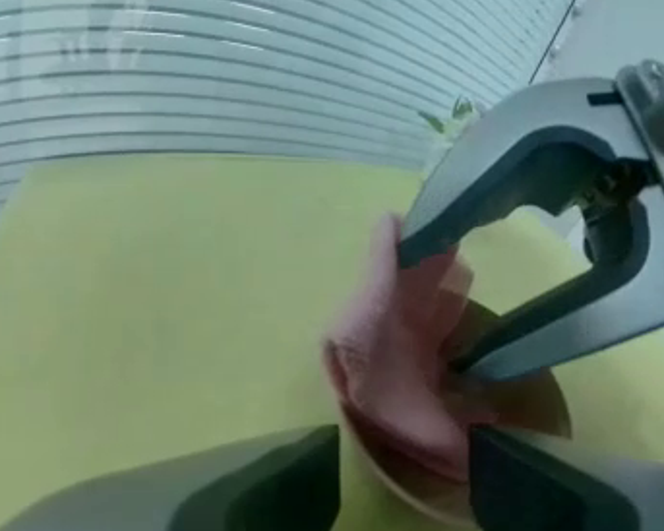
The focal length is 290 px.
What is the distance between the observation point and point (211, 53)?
28.4 centimetres

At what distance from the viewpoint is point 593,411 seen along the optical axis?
0.168 m

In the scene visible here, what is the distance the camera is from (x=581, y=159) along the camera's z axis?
8.9cm

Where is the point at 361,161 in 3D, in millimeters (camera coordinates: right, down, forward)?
(43, -168, 463)

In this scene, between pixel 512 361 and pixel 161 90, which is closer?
pixel 512 361

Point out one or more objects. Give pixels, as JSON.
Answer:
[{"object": "bowl", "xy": [527, 406]}]

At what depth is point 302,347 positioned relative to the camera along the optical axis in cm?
17.4

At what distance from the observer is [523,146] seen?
0.093 metres

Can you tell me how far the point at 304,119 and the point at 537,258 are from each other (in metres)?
0.390

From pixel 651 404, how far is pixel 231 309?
42.9 centimetres

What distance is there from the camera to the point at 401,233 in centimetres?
11.8

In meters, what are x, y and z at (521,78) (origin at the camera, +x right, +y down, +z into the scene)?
(0.357, -0.390, 0.455)

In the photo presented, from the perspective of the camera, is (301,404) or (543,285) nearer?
(301,404)

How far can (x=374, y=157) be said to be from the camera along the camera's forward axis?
469 millimetres

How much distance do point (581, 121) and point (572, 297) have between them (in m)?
0.068

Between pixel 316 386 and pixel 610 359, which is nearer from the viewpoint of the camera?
pixel 316 386

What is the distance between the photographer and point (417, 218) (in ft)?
0.366

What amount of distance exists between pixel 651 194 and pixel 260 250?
0.239m
